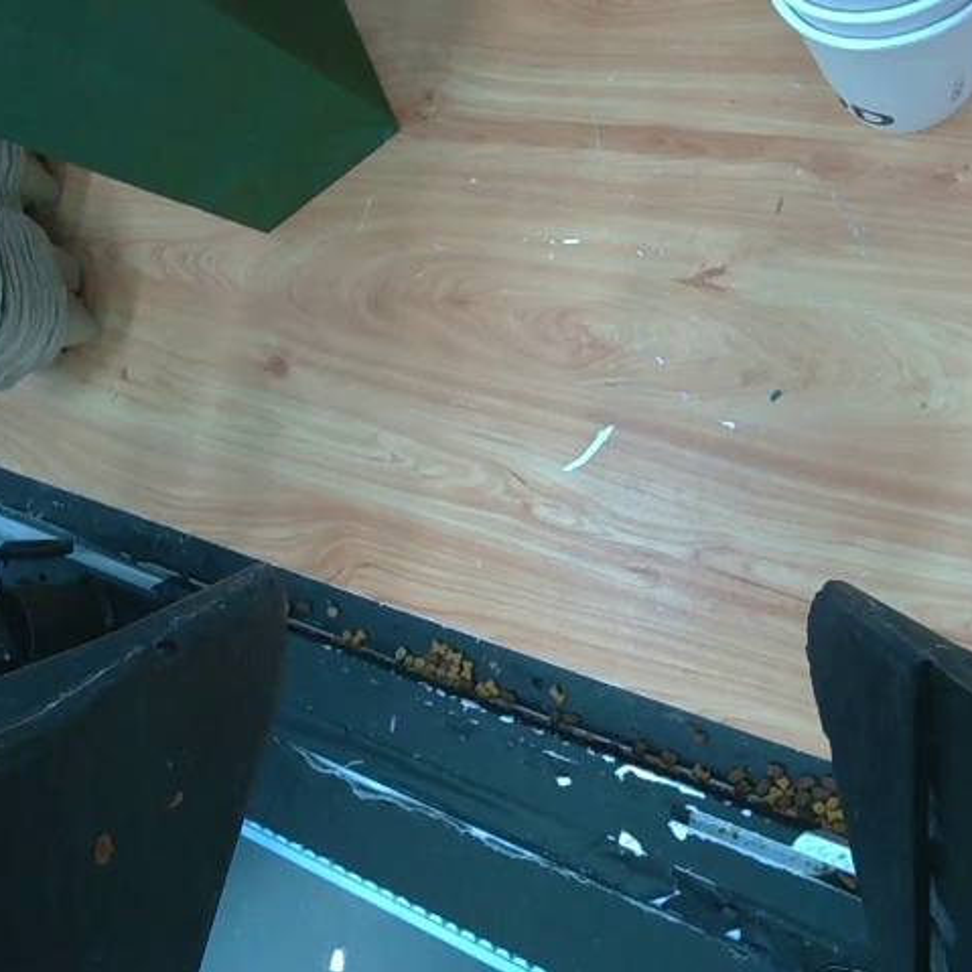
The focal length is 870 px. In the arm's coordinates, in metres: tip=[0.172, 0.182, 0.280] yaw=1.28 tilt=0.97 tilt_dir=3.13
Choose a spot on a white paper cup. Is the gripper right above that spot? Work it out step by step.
White paper cup: pixel (901, 55)
Spot straight below the gripper: (802, 541)
Offset right in the image ≈ 0.053 m
Offset up in the image ≈ 0.171 m
Image right, in the arm's axes = (cos(yaw), sin(yaw)) = (cos(1.28), sin(1.28)) = (0.287, 0.958)
Image up, in the arm's axes = (-sin(yaw), cos(yaw)) = (-0.958, 0.287)
Move = offset right * image right + offset up * image up = 0.053 * (0.287, 0.958) + 0.171 * (-0.958, 0.287) = (-0.149, 0.100) m
New position = tip + move = (0.172, 0.182) + (-0.149, 0.100) = (0.023, 0.282) m
Distance to move = sqrt((-0.149)^2 + 0.100^2) = 0.179 m
Lined up (within 0.02 m)? 0.179 >= 0.02, so no
